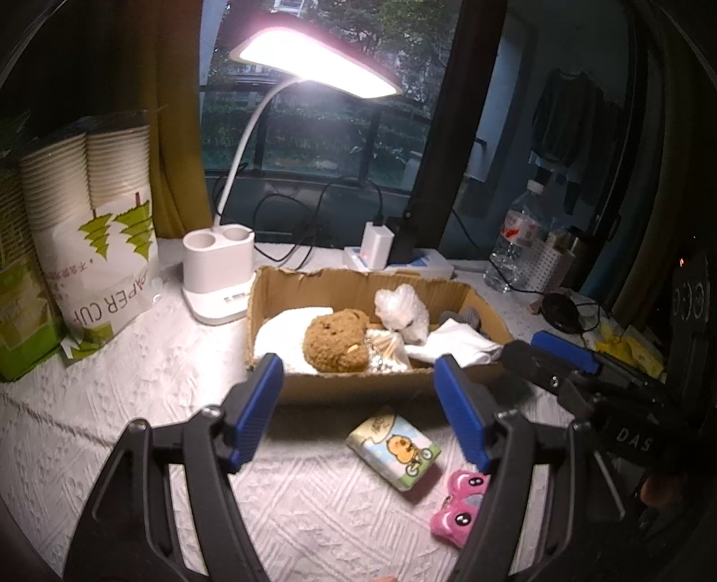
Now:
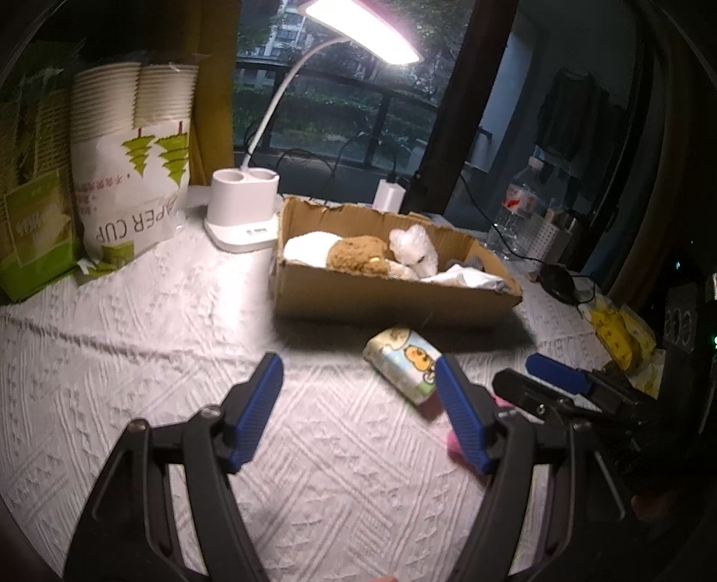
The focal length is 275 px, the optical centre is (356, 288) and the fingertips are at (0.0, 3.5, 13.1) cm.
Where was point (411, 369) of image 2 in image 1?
[393, 463]
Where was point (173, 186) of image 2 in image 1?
[141, 261]
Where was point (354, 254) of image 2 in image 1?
[330, 343]
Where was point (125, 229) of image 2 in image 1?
[100, 311]
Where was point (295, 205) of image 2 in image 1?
[269, 275]
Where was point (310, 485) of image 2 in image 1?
[296, 569]
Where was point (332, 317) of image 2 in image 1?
[312, 404]
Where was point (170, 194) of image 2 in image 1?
[139, 270]
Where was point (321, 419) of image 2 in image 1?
[305, 511]
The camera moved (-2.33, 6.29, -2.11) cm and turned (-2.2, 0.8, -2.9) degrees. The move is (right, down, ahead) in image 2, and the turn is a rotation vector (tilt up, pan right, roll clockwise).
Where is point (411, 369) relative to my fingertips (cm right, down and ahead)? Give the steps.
Same point in image 1: (393, 463)
Lens distortion: too large to triangulate
Estimated depth: about 20.0 cm
Right of the camera: about 4.1 cm
Down from the camera: about 6.2 cm
Offset = (right, down, depth) - fingertips = (4.1, 6.2, 20.0) - (0.0, 3.5, 13.1) = (4.1, 2.7, 6.9) cm
Would closing now pinch that exact spot? no
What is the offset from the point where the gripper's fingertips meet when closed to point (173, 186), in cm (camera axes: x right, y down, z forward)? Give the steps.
Same point in image 1: (141, 261)
Lens distortion: too large to triangulate
Estimated depth: about 23.5 cm
Right of the camera: about -19.9 cm
Down from the camera: about -11.1 cm
Offset = (right, down, depth) - fingertips = (-19.9, -11.1, 23.5) - (0.0, 3.5, 13.1) = (-19.9, -14.6, 10.4) cm
Would closing now pinch that exact spot? no
